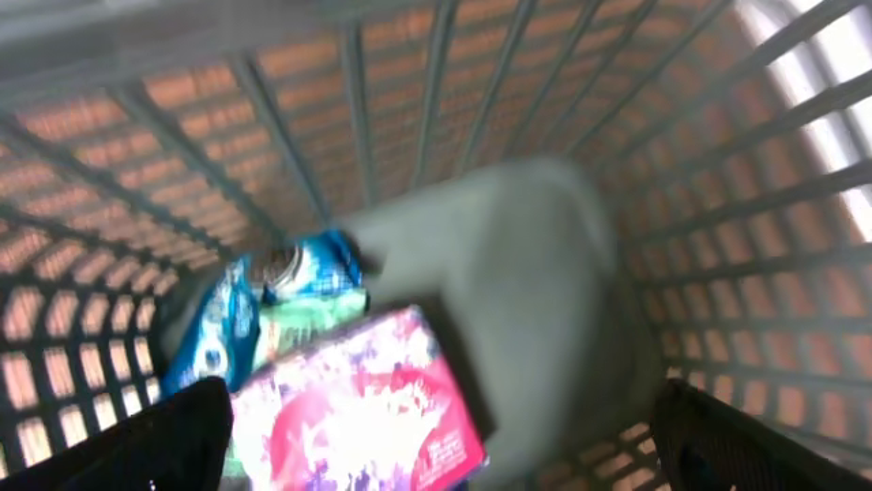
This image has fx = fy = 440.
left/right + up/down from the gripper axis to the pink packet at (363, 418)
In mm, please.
Left 45 mm; down 133 mm.
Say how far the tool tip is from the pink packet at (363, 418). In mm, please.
About 183 mm.
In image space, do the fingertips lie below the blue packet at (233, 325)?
Yes.
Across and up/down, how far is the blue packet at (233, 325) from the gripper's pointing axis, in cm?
Left 13.7 cm; down 10.4 cm.
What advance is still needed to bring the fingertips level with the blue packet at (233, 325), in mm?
About 170 mm.
